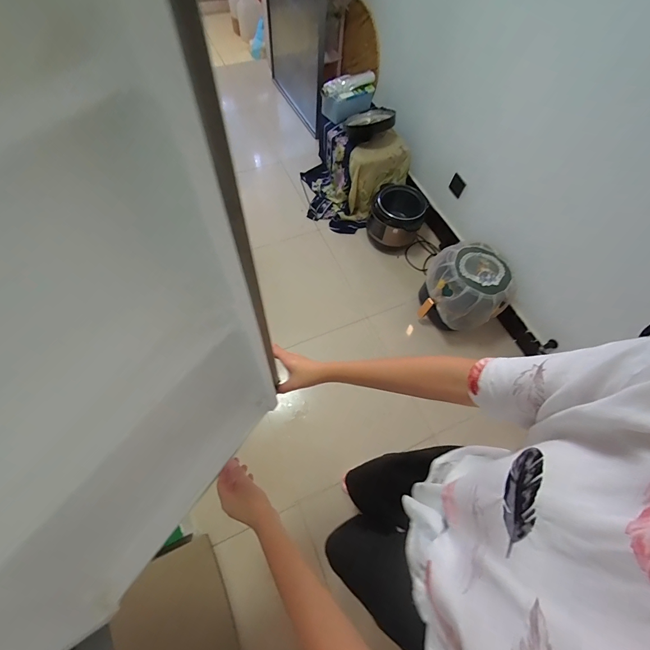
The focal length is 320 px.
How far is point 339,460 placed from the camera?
1289 mm

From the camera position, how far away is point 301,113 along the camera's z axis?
2114 mm

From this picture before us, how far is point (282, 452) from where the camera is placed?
1296mm

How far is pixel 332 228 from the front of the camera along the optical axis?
5.725 feet

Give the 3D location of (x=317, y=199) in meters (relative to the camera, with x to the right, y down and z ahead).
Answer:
(-0.040, -0.710, 1.819)

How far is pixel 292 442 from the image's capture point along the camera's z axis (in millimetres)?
1311

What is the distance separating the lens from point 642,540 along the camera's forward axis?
173 mm

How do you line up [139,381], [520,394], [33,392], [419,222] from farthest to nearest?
[419,222] > [139,381] > [33,392] > [520,394]

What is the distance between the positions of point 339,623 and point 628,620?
0.29 metres

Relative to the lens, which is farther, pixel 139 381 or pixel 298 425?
pixel 298 425

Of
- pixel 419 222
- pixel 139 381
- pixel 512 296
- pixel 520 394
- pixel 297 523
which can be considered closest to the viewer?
pixel 520 394

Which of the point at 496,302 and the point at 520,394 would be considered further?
the point at 496,302

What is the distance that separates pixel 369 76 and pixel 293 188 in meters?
0.63

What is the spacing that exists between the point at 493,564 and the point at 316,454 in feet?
3.64

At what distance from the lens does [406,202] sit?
1.56 meters

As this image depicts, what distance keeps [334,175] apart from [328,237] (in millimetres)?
359

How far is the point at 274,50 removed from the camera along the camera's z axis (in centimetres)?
207.1

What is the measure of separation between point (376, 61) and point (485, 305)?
1430 millimetres

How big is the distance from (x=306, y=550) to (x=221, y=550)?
290mm

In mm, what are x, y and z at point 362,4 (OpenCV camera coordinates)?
(184, -1561, 1565)

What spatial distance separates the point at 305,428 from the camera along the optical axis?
1.32 metres

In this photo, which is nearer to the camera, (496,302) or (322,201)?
(496,302)

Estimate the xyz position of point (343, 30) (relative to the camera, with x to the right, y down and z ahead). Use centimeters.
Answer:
(10.0, -156.6, 170.7)
